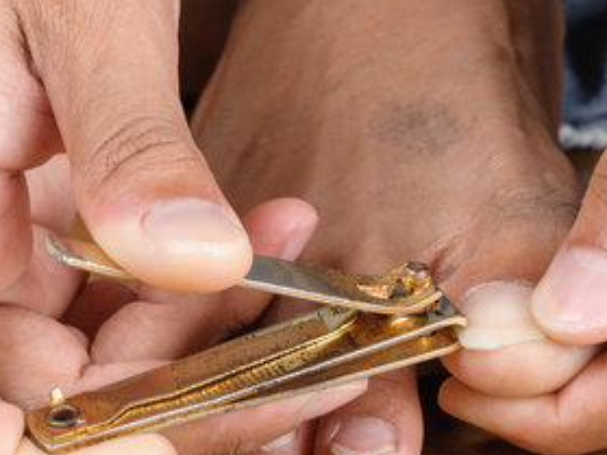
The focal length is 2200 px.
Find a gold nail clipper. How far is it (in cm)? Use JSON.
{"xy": [262, 355], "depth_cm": 37.1}
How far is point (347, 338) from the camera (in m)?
0.375
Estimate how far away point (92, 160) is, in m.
0.338
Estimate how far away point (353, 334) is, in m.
0.376
